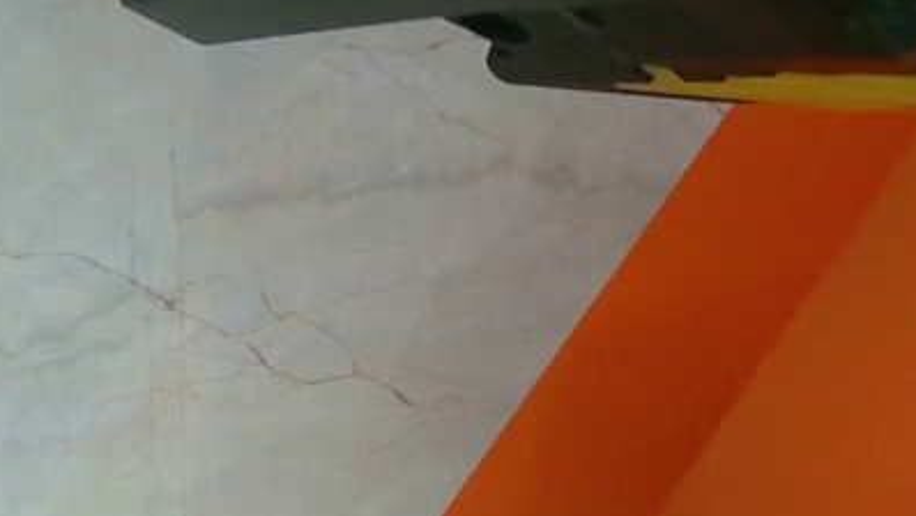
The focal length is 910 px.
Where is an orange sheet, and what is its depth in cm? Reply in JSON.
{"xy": [657, 362], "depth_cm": 15.5}
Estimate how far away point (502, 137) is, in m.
0.17
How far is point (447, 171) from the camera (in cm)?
16.8
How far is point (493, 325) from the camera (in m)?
0.16
